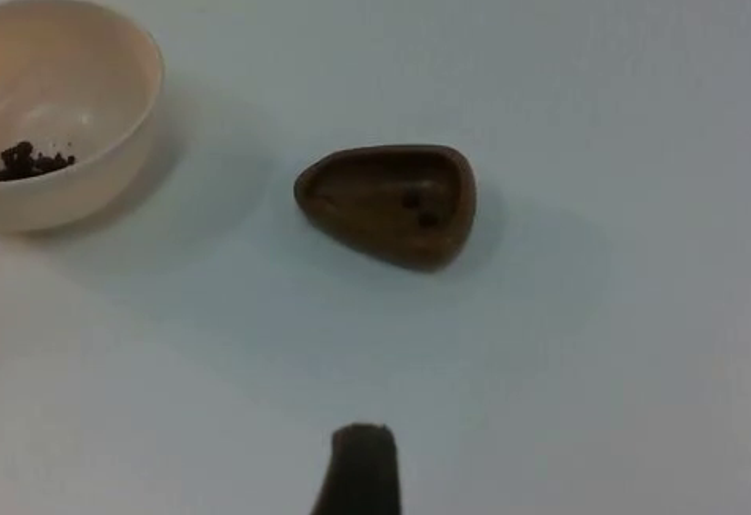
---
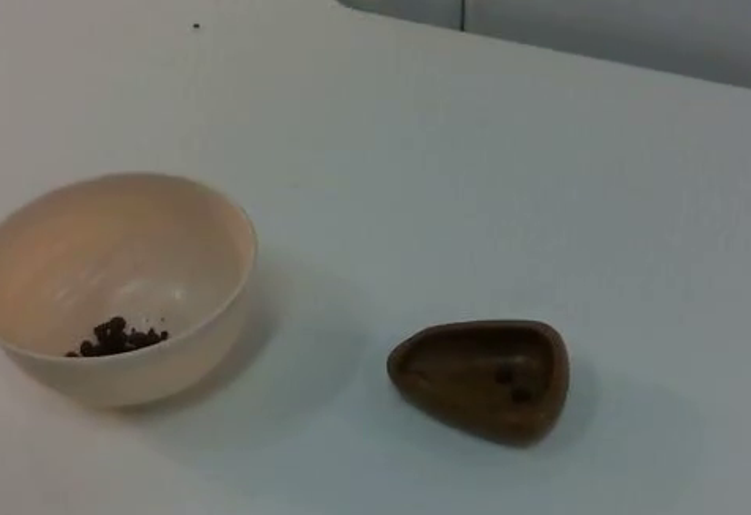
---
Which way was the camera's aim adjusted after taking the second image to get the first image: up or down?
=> Down
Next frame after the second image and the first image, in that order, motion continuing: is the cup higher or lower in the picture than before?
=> Higher
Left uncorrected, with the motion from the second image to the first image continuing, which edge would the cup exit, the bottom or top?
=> Top
